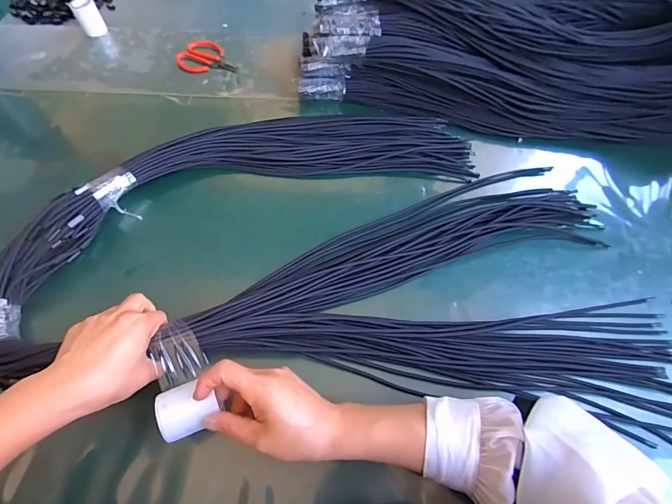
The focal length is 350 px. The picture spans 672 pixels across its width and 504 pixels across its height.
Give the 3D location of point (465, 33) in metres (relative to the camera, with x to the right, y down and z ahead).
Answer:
(0.195, -0.330, 0.532)

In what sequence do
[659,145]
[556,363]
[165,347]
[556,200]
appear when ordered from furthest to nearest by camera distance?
[659,145]
[556,200]
[556,363]
[165,347]

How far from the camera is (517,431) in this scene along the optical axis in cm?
27.8

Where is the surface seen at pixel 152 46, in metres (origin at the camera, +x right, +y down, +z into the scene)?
(-0.350, -0.388, 0.648)

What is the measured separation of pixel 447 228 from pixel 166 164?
39.7cm

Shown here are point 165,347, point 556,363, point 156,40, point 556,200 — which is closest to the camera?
point 165,347

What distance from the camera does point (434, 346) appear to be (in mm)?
391

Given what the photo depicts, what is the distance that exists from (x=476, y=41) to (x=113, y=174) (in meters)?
0.559

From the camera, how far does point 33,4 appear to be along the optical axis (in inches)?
26.98

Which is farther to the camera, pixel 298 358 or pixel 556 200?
pixel 556 200

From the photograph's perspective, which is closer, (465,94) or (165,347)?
(165,347)

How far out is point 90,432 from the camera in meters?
0.348

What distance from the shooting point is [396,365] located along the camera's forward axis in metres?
0.383

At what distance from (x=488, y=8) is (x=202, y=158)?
49.2 centimetres

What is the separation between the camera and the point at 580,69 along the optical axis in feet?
1.787

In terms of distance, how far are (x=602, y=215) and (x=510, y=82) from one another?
0.240 m

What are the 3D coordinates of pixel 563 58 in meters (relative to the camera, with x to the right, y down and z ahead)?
(0.349, -0.296, 0.543)

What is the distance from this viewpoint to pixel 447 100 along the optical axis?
21.54 inches

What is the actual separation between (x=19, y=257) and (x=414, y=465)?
48.0cm

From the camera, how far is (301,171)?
1.669 feet

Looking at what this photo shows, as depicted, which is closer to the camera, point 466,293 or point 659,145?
point 466,293

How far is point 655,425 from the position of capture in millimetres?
358

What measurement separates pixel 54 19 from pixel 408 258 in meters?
0.842
